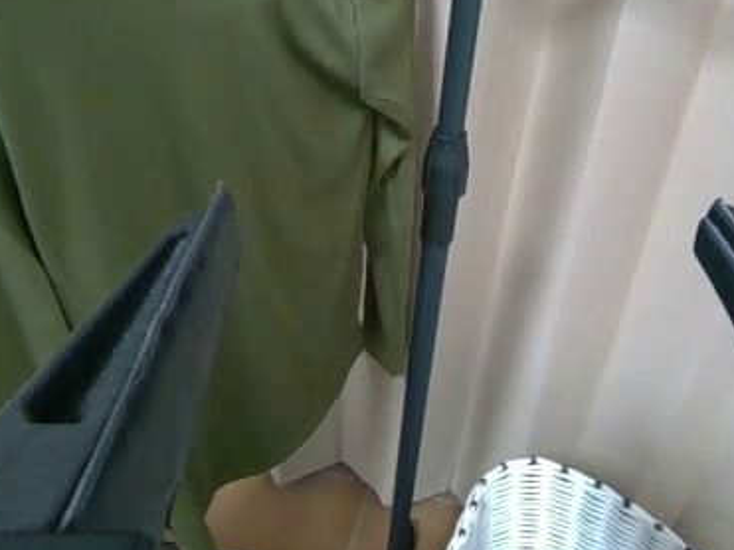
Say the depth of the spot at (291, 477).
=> 1.06 m
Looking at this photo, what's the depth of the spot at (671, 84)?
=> 0.58 m
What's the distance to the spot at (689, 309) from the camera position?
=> 0.73 m
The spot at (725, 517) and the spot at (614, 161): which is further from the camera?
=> The spot at (725, 517)
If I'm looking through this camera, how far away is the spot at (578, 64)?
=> 0.58 m
